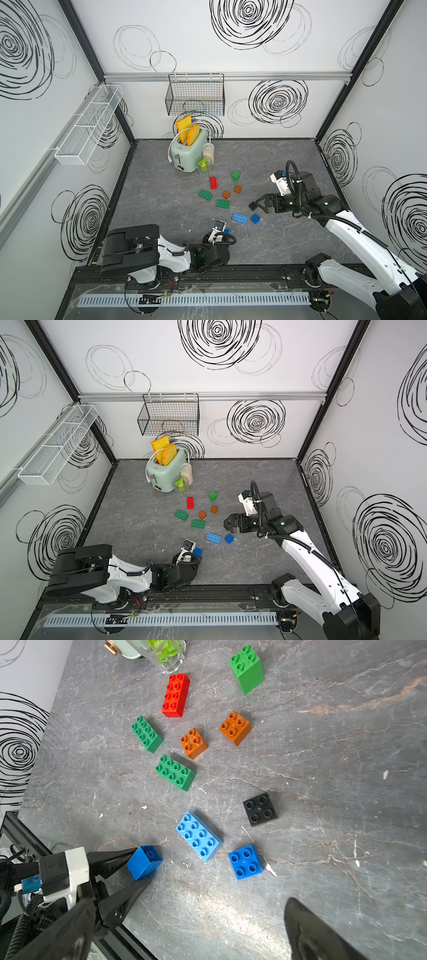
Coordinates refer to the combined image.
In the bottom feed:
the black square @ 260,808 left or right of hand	right
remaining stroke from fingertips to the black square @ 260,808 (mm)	143
